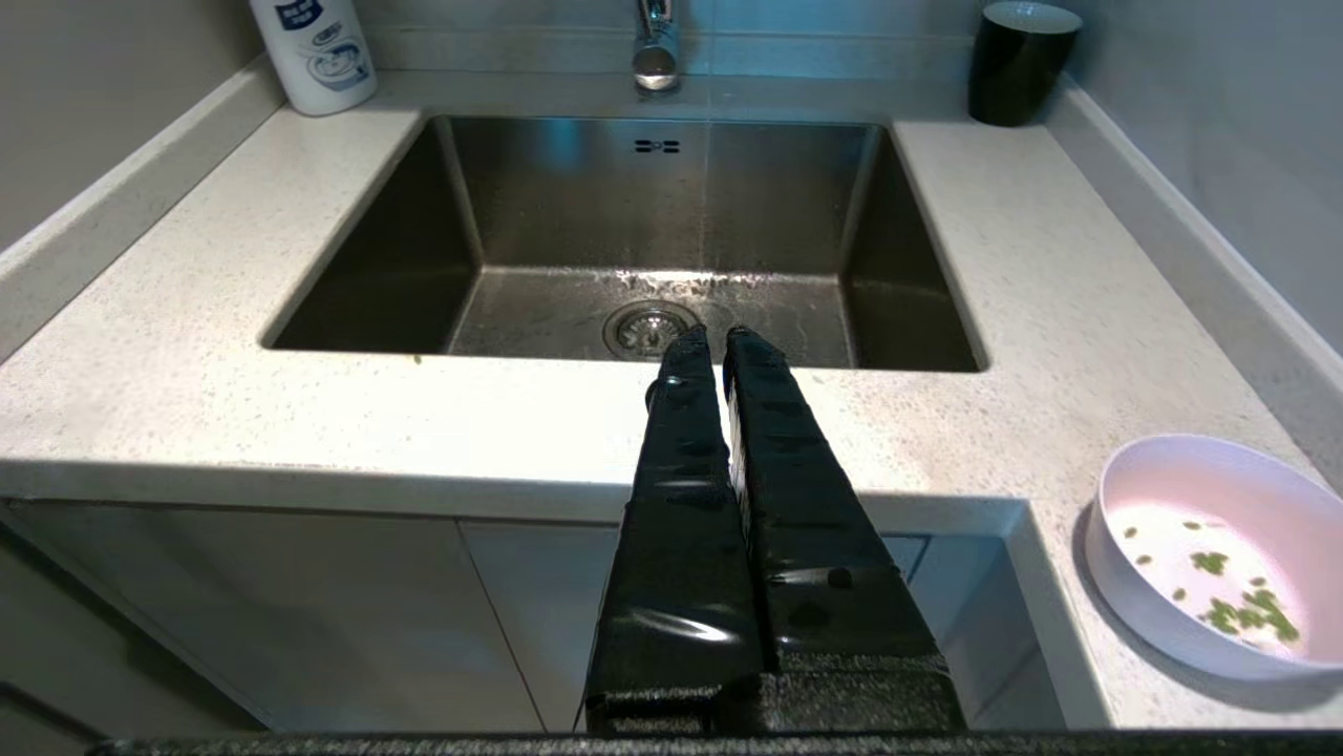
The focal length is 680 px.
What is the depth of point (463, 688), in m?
0.641
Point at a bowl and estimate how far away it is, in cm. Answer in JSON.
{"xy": [1214, 531], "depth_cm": 34.6}
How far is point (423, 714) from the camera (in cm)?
70.4
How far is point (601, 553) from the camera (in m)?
0.441
